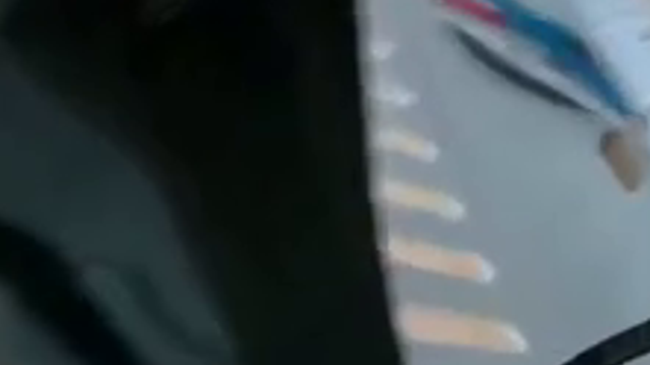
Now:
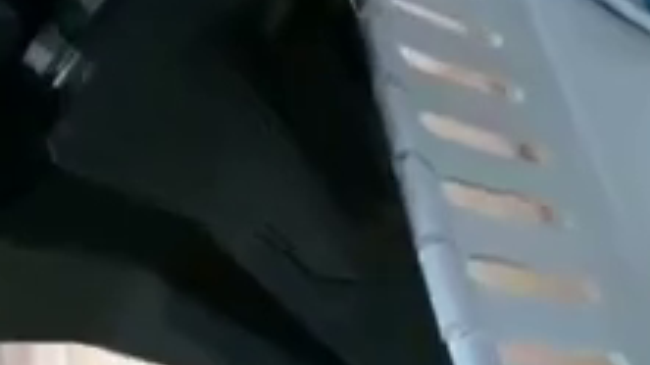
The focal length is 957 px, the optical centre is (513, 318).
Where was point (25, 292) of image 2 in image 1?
moved
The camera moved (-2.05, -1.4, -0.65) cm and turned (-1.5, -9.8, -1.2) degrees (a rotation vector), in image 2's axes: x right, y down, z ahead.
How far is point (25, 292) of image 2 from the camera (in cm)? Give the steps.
Same point in image 1: it moved, so can't triangulate
Estimated depth: about 11.6 cm
